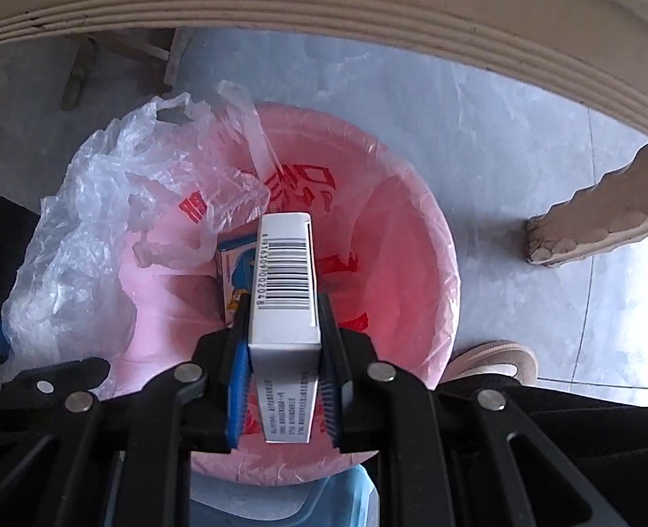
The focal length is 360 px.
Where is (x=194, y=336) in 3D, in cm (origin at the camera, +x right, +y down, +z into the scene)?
(-13.3, 7.9, 35.6)

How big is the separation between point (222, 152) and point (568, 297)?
53.9cm

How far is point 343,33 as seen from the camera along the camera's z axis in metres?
0.15

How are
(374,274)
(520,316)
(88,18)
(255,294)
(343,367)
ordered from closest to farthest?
(343,367) → (255,294) → (88,18) → (374,274) → (520,316)

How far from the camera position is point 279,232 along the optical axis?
12.8 centimetres

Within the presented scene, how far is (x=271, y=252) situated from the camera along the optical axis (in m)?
0.12

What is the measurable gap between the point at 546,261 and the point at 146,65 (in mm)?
761

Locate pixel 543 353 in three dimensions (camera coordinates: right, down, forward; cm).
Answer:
(33.8, 14.8, 46.9)

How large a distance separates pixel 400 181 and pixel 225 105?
0.13 meters

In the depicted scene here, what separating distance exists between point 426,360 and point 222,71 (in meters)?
0.56

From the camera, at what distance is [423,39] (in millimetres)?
142

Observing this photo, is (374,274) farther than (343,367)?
Yes

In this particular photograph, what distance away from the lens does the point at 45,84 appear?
54.8 centimetres

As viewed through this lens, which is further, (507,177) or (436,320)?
(507,177)

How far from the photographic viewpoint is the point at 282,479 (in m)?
0.20

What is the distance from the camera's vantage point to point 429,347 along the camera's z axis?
0.708 feet

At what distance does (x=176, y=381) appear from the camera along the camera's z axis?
7.5 cm

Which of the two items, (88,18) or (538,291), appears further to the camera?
(538,291)

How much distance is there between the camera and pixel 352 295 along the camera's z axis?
449 mm

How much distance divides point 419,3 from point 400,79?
468 millimetres

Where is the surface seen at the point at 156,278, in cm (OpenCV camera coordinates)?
(-14.5, 1.6, 29.2)

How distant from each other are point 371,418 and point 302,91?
551 millimetres

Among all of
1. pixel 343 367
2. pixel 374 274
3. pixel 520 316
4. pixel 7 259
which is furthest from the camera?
pixel 520 316
